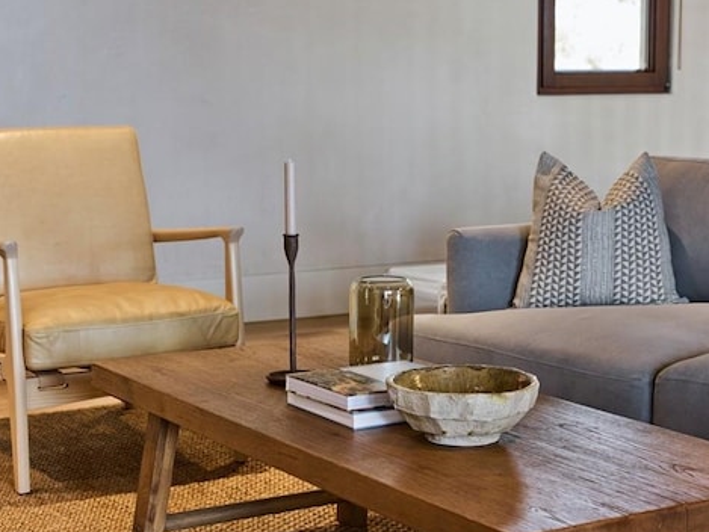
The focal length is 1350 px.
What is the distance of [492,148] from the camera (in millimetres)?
6034

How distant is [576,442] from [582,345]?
32.6 inches

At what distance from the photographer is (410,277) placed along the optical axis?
5.02m

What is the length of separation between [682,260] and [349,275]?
2.47 meters

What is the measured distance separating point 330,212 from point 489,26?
3.69 ft

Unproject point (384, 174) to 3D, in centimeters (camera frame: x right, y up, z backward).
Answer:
(13, 39, -575)

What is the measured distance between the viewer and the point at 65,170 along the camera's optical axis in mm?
3850

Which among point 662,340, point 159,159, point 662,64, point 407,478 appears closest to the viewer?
point 407,478

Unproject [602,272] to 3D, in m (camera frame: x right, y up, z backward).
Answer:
(0.61, -0.02, -3.31)

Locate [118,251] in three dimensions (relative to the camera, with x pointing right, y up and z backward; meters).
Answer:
(-0.67, 0.04, -3.86)

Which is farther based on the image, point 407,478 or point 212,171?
point 212,171

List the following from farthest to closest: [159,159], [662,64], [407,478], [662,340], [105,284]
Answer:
1. [662,64]
2. [159,159]
3. [105,284]
4. [662,340]
5. [407,478]

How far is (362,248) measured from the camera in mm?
5738

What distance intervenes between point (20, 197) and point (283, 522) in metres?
1.41

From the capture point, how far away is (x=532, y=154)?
6.15 m

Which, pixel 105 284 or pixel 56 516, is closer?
pixel 56 516

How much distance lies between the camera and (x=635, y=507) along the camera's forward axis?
1.71 m

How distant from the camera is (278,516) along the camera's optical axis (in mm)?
2894

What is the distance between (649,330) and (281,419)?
1018 millimetres

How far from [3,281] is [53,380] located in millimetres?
301

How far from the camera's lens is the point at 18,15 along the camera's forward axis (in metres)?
4.91

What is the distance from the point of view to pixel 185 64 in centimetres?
524
